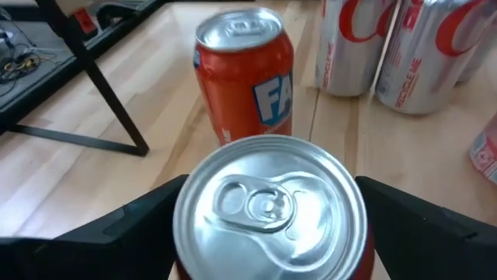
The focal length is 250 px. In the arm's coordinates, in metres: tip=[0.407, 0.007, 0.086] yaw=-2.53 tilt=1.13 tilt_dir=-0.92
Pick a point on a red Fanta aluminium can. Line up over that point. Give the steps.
Red Fanta aluminium can: pixel (271, 209)
Going straight down, the gripper lands at: (274, 186)
Error right in the picture ≈ -0.002 m
Error up in the picture ≈ -0.027 m
Picture right, in the arm's axes = (cos(yaw), sin(yaw)) = (cos(-2.53), sin(-2.53)) = (-0.819, -0.574)
Picture up, in the arm's axes = (-sin(yaw), cos(yaw)) = (0.574, -0.819)
Move = error right · picture right + error up · picture up = -0.002 · (-0.819, -0.574) + (-0.027) · (0.574, -0.819) = (-0.014, 0.023) m
New position = tip + move = (0.407, 0.007) + (-0.014, 0.023) = (0.393, 0.030) m
Length of the move = √((-0.014)² + 0.023²) = 0.027 m
Lined up before the move (within 0.02 m)? 0.027 ≥ 0.02, so no
